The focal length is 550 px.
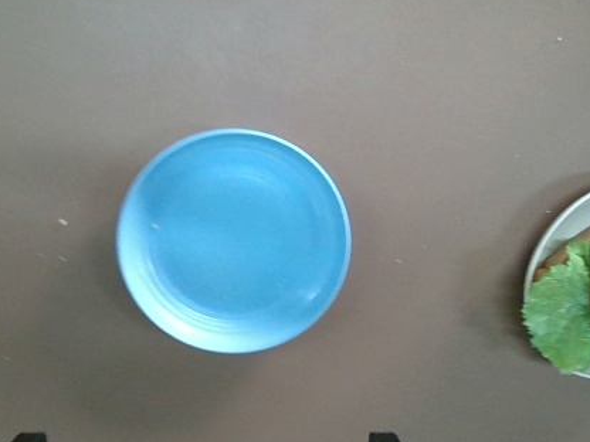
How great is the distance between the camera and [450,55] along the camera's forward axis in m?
0.482

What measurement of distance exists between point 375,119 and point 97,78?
0.777 feet

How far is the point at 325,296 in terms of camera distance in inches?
19.27

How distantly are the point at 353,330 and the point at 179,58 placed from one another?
0.293 meters

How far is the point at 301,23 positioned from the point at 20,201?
0.282 meters

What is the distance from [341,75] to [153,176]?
179 mm

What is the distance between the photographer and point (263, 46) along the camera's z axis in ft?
1.498

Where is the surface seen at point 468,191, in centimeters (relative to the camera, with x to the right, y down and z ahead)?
(15.6, -2.6, 51.3)

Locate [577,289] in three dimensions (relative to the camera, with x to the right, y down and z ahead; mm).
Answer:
(246, 60, 500)

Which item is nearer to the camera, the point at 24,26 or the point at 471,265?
the point at 24,26

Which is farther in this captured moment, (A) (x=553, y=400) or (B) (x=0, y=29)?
(A) (x=553, y=400)

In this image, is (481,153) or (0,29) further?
(481,153)

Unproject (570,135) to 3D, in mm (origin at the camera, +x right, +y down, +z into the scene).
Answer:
(245, -76, 515)

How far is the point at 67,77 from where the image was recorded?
438mm

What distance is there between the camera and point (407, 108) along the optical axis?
48.7 cm

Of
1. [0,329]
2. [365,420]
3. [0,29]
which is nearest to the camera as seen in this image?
[0,29]

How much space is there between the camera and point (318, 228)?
1.598ft

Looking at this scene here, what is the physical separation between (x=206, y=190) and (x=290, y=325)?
143mm

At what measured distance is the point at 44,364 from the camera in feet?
1.608

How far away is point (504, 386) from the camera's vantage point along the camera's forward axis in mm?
567

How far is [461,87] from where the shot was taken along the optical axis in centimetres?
49.0

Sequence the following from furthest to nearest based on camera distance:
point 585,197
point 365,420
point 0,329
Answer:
point 365,420 > point 585,197 > point 0,329

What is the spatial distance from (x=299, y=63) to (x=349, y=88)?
4.8cm
